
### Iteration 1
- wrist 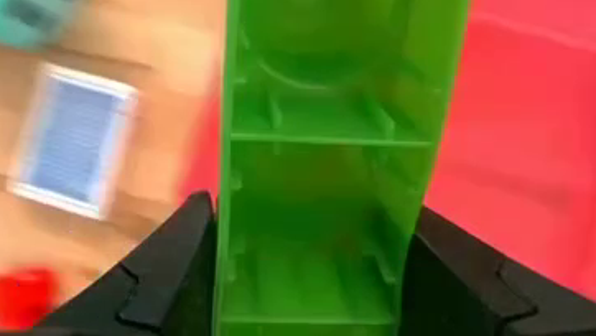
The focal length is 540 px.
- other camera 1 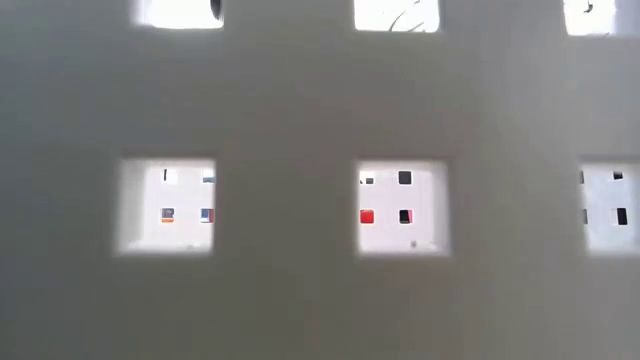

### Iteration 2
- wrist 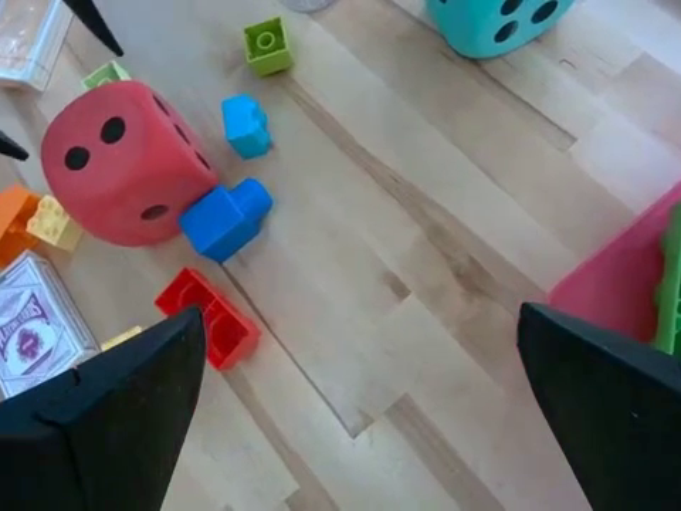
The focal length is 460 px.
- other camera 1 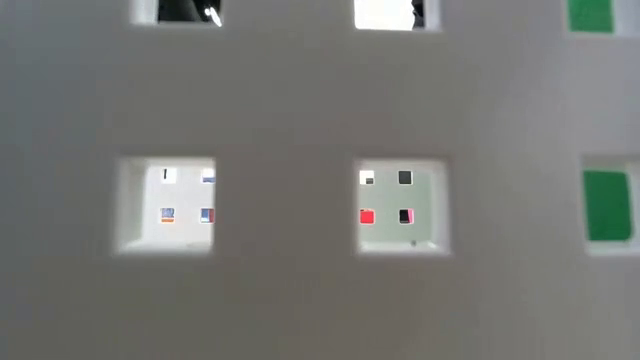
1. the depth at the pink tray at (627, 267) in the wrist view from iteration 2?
The camera sees the pink tray at (627, 267) in the wrist view from iteration 2 at a depth of 0.275 m.
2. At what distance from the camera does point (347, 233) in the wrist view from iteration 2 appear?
Looking through the camera, point (347, 233) in the wrist view from iteration 2 is about 0.314 m away.
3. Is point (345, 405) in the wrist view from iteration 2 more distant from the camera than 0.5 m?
nope
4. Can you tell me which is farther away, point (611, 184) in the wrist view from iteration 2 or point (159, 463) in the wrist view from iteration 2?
Of point (611, 184) in the wrist view from iteration 2 and point (159, 463) in the wrist view from iteration 2, the more remote from the camera is point (611, 184) in the wrist view from iteration 2.
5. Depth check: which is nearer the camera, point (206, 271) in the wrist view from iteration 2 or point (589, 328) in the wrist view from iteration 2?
Looking at point (206, 271) in the wrist view from iteration 2 and point (589, 328) in the wrist view from iteration 2, the camera sits closer to point (589, 328) in the wrist view from iteration 2.
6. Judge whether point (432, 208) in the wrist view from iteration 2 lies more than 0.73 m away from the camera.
nope
